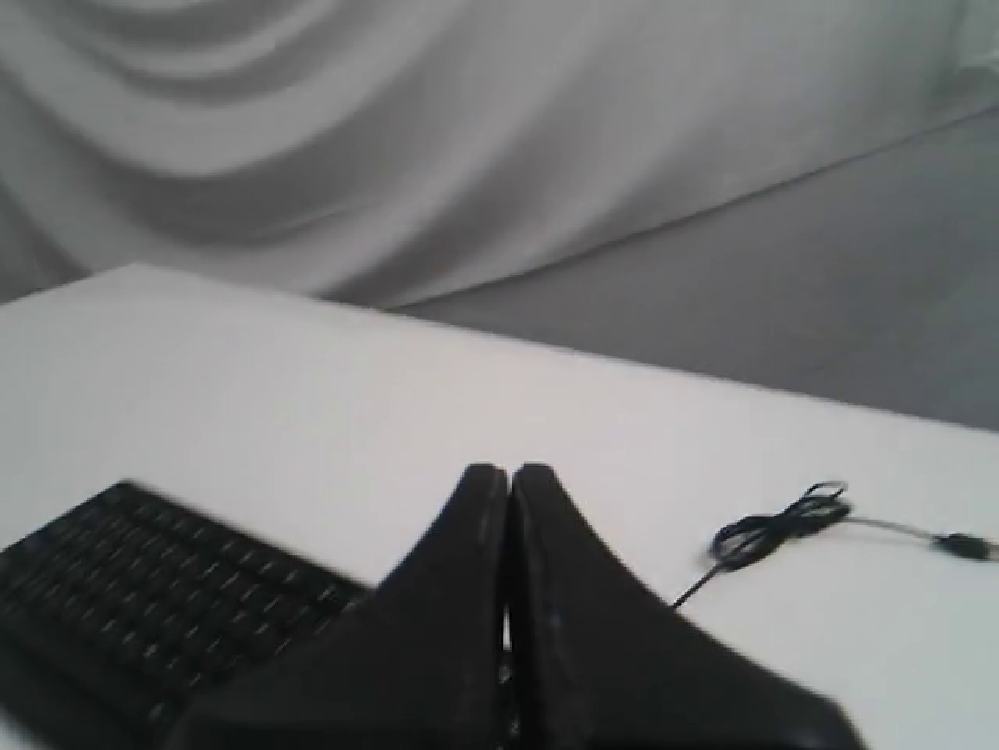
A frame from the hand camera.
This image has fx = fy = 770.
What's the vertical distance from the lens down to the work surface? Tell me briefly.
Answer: The camera is at 32.2 cm.
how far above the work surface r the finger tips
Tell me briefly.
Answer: The drop is 24.2 cm.
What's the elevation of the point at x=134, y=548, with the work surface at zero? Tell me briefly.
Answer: Its height is 2.2 cm.
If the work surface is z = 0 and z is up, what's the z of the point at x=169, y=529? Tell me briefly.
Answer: It's 2.2 cm up.
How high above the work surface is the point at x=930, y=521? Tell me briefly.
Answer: It's 0.0 cm up.
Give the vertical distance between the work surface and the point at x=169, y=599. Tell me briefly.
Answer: It's 2.2 cm up.
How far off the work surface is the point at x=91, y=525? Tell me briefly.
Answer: It's 2.1 cm up.
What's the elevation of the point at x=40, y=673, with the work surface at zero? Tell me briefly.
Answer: It's 1.7 cm up.
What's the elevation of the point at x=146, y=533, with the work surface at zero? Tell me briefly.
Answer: It's 2.1 cm up.
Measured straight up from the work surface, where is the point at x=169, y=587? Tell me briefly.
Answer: Its height is 2.2 cm.
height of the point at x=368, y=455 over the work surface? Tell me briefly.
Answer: It's 0.0 cm up.
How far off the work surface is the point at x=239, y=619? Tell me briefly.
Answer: Its height is 2.2 cm.
